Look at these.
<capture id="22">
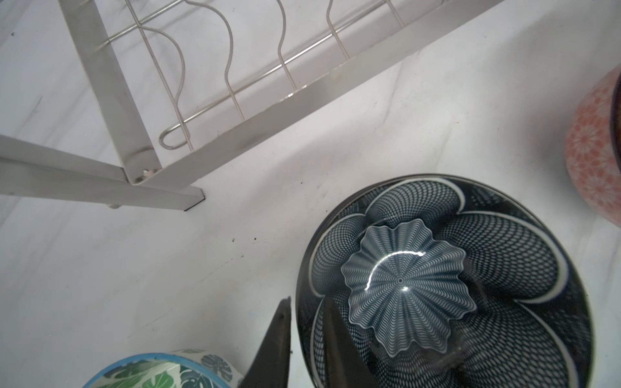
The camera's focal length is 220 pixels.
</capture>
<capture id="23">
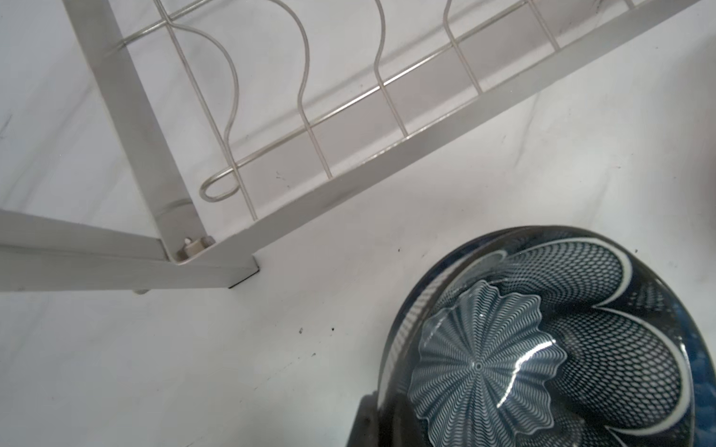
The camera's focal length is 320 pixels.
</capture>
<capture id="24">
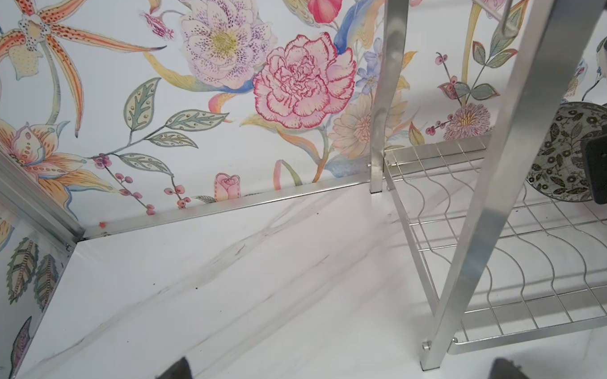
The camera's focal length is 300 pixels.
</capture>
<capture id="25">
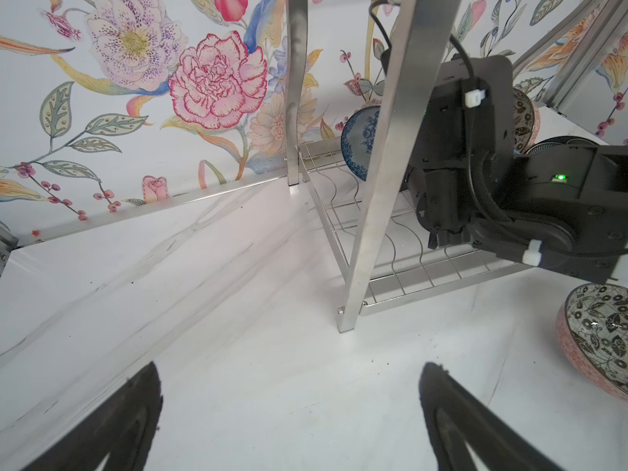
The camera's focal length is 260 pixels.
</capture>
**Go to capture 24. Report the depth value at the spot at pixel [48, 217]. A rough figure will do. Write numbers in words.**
fifty-four centimetres

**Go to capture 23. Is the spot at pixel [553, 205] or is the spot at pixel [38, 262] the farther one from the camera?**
the spot at pixel [553, 205]

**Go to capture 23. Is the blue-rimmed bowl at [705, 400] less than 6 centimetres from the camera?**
no

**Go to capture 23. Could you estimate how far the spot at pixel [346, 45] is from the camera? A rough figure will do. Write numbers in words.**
nineteen centimetres

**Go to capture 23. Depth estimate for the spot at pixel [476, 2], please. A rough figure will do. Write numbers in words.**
eighteen centimetres

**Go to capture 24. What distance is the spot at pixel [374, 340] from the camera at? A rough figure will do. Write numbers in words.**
thirty-four centimetres

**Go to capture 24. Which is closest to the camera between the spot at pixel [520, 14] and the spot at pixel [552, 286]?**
the spot at pixel [552, 286]

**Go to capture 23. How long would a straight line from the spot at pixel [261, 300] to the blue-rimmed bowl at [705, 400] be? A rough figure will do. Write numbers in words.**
nineteen centimetres

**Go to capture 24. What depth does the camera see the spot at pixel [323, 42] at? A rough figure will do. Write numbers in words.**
forty-three centimetres

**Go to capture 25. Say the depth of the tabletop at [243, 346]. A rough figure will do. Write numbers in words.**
thirty-three centimetres

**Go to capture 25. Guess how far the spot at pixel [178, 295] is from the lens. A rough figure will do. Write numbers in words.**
thirty-seven centimetres

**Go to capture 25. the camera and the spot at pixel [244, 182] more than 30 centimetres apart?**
yes

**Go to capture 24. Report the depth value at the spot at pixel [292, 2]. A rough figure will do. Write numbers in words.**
forty centimetres

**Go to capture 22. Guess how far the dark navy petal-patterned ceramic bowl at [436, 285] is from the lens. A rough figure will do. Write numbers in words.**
thirteen centimetres

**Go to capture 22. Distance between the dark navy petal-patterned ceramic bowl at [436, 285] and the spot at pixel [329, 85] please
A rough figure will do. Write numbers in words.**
twelve centimetres

